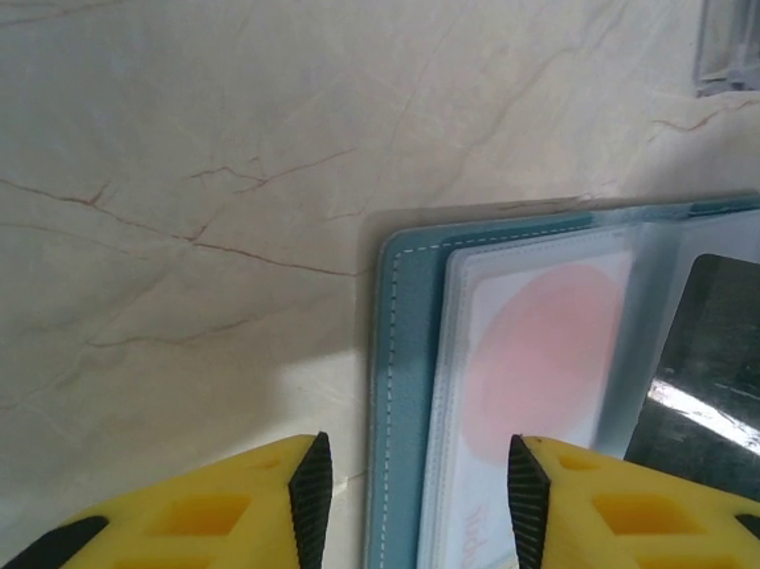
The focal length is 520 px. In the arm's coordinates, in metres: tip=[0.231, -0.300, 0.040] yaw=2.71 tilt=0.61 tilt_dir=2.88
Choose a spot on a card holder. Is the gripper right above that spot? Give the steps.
Card holder: at (404, 346)
Going straight down, the gripper lands at: (357, 400)
Offset right in the picture ≈ 0.010 m
Offset up in the picture ≈ 0.012 m
Picture right, in the arm's axes = (cos(yaw), sin(yaw)) = (cos(2.71), sin(2.71)) = (-0.908, 0.418)
Picture up, in the arm's axes = (-sin(yaw), cos(yaw)) = (-0.418, -0.908)
Move = offset right × picture right + offset up × picture up = 0.010 × (-0.908, 0.418) + 0.012 × (-0.418, -0.908) = (-0.014, -0.007) m
Goal = tip + move = (0.231, -0.300) + (-0.014, -0.007) = (0.217, -0.307) m
Length of the move = √((-0.014)² + (-0.007)²) = 0.016 m
Lined up (within 0.02 m)? 0.016 < 0.02, so yes
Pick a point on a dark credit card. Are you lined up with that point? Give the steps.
Dark credit card: at (742, 391)
Going straight down, the gripper lands at: (357, 400)
Offset right in the picture ≈ 0.098 m
Offset up in the picture ≈ -0.017 m
Picture right, in the arm's axes = (cos(yaw), sin(yaw)) = (cos(2.71), sin(2.71)) = (-0.908, 0.418)
Picture up, in the arm's axes = (-sin(yaw), cos(yaw)) = (-0.418, -0.908)
Move = offset right × picture right + offset up × picture up = 0.098 × (-0.908, 0.418) + (-0.017) × (-0.418, -0.908) = (-0.082, 0.056) m
Goal = tip + move = (0.231, -0.300) + (-0.082, 0.056) = (0.149, -0.244) m
Length of the move = √((-0.082)² + 0.056²) = 0.099 m
Lined up (within 0.02 m)? 0.099 ≥ 0.02, so no
